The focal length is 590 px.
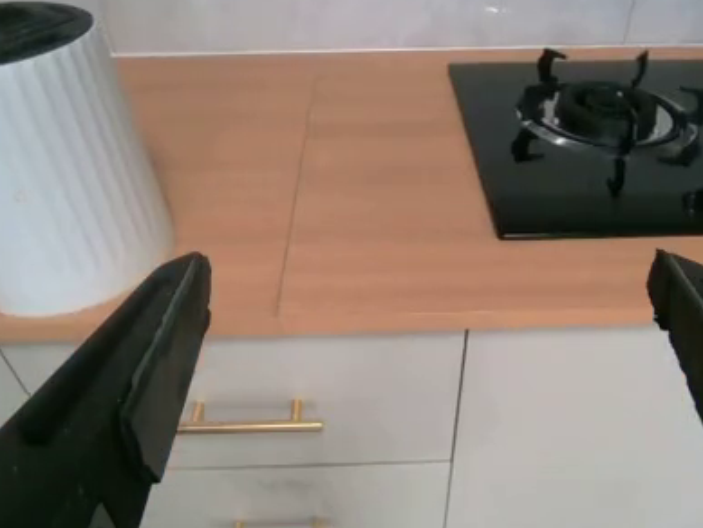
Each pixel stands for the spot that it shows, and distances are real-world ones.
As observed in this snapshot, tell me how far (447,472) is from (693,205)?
0.385 m

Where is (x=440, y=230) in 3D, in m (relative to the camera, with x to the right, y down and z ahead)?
(0.081, -0.030, 0.539)

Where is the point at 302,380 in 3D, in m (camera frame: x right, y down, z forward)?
(-0.044, 0.106, 0.534)

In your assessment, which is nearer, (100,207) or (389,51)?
(100,207)

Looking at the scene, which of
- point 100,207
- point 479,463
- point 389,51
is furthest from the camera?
point 389,51

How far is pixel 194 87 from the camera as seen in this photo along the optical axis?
0.811 metres

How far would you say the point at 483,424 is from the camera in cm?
58.9

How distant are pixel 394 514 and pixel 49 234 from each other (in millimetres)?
526

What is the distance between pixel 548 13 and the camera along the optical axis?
0.876 m

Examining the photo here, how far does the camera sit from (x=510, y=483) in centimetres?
68.3

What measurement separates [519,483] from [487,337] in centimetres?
29.4

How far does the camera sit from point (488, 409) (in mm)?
570

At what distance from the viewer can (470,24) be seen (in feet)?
2.930

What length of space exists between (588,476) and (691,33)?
0.689 meters

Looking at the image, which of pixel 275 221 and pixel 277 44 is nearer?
pixel 275 221

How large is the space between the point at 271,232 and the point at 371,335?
14.1cm

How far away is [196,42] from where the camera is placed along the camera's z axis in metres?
0.933

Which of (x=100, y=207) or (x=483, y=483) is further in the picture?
(x=483, y=483)

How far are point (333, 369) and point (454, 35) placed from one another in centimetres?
61.1

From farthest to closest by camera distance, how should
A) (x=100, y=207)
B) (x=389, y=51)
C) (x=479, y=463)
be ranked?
(x=389, y=51), (x=479, y=463), (x=100, y=207)

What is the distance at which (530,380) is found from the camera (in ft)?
1.748

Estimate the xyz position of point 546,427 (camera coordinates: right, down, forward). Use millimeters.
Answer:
(202, 170, 594)

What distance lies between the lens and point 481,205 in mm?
569
